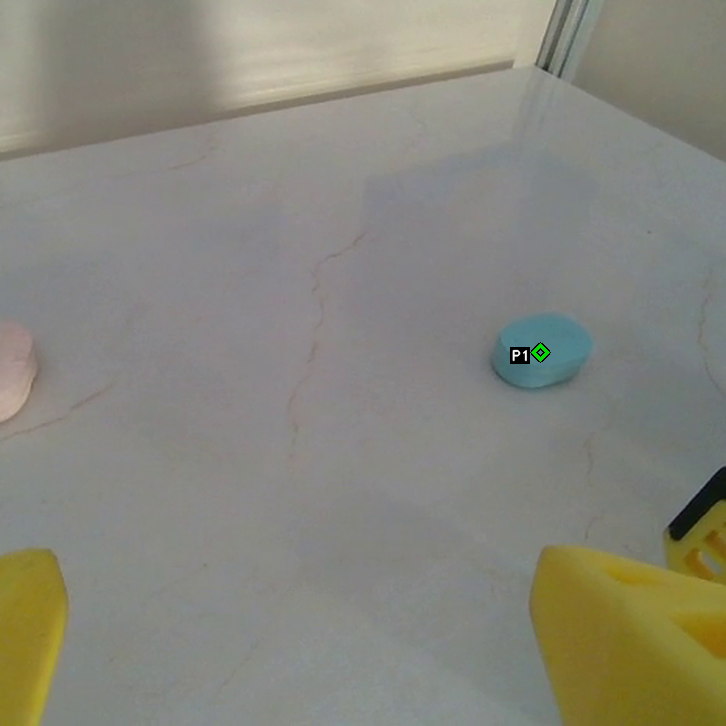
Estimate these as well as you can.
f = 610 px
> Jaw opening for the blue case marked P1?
6 cm wide.
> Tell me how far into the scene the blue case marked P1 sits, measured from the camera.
It's about 36 cm away.
